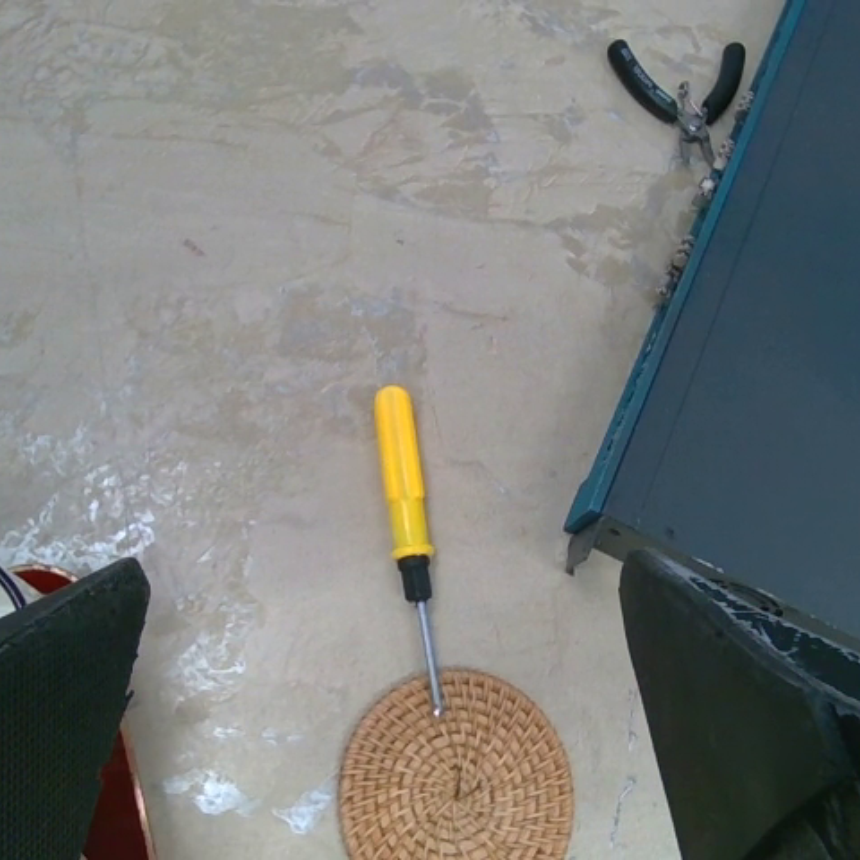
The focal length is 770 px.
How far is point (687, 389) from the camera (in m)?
0.344
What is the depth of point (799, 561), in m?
0.323
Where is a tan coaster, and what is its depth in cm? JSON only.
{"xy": [457, 778], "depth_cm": 31.7}
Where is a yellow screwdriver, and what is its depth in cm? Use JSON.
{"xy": [393, 404], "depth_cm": 35.5}
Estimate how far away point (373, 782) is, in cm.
31.3
